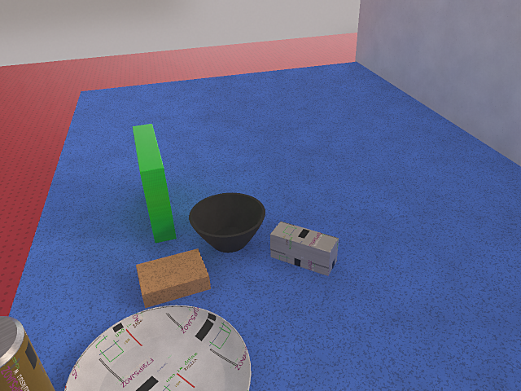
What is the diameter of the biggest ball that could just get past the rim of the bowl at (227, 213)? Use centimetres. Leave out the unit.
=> 10.2
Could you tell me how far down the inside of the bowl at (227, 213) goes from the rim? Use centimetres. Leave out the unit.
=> 4.5
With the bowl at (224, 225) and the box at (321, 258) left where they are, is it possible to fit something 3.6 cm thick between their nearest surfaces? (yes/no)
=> No
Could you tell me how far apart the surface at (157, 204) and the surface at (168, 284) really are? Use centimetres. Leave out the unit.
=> 12.8
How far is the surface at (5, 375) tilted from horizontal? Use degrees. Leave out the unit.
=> 90
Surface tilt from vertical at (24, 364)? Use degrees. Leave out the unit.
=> 0
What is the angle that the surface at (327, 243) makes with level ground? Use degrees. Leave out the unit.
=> 0
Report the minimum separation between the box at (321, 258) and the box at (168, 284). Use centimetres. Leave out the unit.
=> 9.6
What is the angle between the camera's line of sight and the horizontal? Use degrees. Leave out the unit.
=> 33
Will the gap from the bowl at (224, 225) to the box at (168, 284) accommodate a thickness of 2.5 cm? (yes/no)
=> No
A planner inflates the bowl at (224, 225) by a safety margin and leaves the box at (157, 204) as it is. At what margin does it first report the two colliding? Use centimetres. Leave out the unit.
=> 2.7
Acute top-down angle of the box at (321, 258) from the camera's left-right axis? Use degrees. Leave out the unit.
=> 28
